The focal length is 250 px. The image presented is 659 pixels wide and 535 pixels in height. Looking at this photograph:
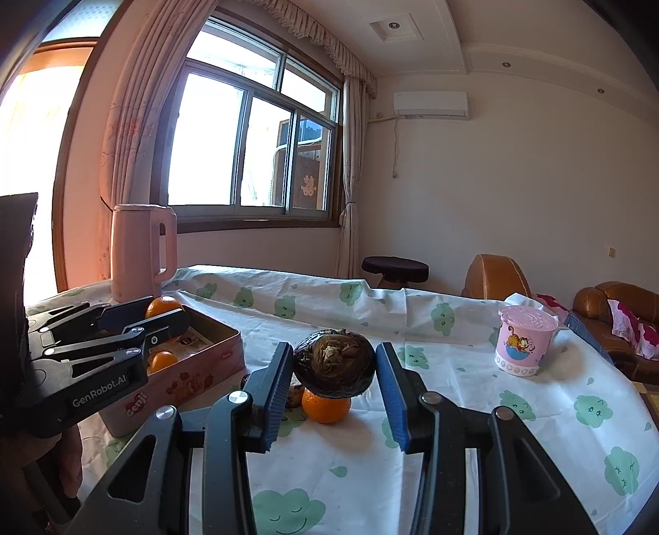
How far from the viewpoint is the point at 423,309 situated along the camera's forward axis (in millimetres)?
425

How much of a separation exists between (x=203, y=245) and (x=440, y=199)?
6.873ft

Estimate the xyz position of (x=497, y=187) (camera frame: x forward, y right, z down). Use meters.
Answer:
(1.884, 1.548, -0.904)

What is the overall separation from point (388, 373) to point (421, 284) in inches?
98.07

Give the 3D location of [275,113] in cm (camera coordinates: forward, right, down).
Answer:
(163.1, -44.7, -133.8)

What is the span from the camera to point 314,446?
0.186 m

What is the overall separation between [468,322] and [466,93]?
8.420ft

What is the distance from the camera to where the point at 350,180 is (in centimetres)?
227.6

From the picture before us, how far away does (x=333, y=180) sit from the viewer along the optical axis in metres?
2.338

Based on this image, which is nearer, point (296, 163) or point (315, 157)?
point (296, 163)

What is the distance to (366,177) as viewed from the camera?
2.545 meters

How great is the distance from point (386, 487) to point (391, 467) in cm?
2.2

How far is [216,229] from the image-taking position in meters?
1.357

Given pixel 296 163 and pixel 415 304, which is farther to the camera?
pixel 296 163

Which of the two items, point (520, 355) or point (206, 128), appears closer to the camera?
point (520, 355)

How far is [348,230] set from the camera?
2.417m

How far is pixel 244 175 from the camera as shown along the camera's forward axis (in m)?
1.557
